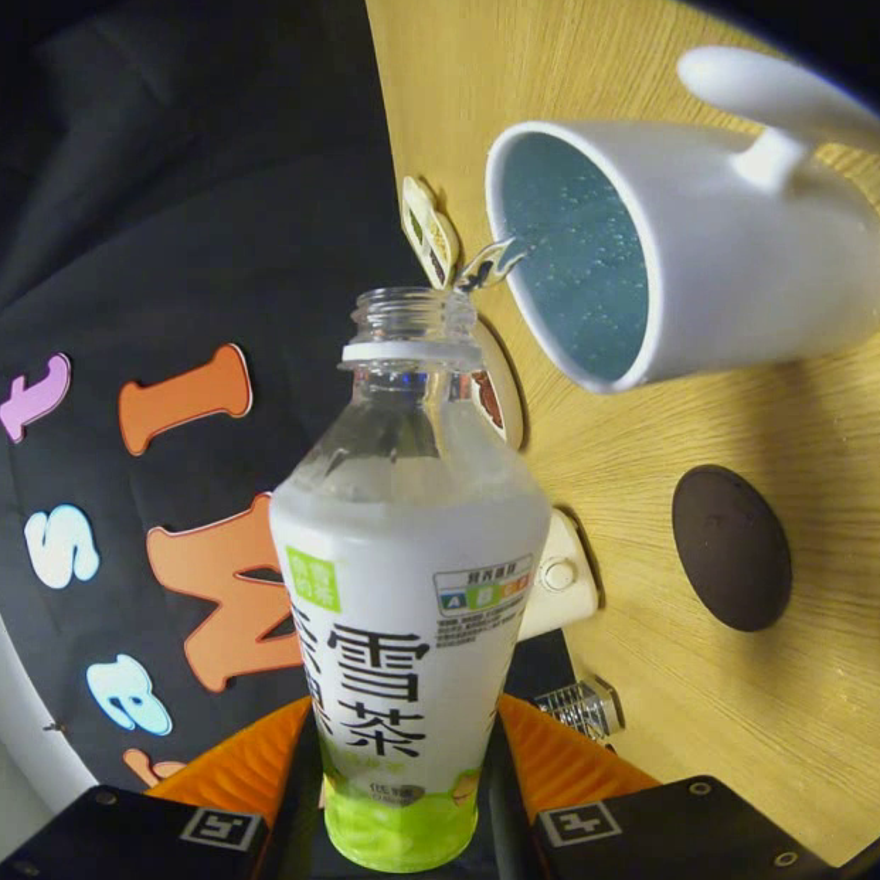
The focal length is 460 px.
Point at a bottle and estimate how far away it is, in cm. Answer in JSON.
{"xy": [404, 570], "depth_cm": 7.6}
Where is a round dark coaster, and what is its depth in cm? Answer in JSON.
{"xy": [731, 547], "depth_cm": 18.8}
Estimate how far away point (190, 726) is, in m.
0.77
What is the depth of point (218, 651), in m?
0.75
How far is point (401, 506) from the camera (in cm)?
7.7
